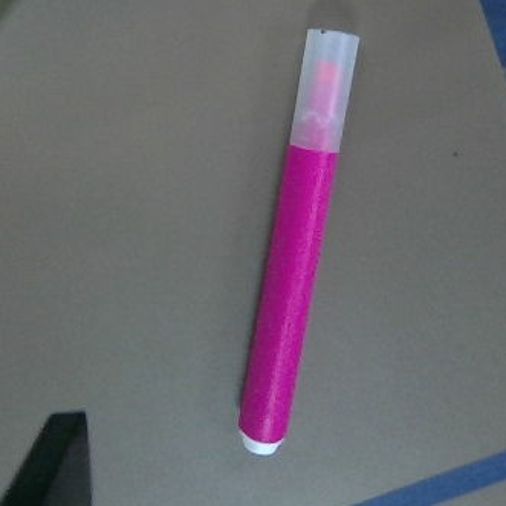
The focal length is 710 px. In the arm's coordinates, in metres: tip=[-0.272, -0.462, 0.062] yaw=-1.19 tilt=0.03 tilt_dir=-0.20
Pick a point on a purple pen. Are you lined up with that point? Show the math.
Purple pen: at (303, 191)
Going straight down, the gripper lands at: (283, 341)
Gap right in the picture ≈ 0.007 m
Gap up in the picture ≈ 0.046 m
Picture right, in the arm's axes = (cos(yaw), sin(yaw)) = (cos(-1.19), sin(-1.19)) = (0.372, -0.928)
Picture up, in the arm's axes = (-sin(yaw), cos(yaw)) = (0.928, 0.372)
Move = gap right × picture right + gap up × picture up = 0.007 × (0.372, -0.928) + 0.046 × (0.928, 0.372) = (0.045, 0.011) m
Target = tip + move = (-0.272, -0.462) + (0.045, 0.011) = (-0.227, -0.451) m
Length of the move = √(0.045² + 0.011²) = 0.046 m
Lined up (within 0.02 m)? 0.046 ≥ 0.02, so no
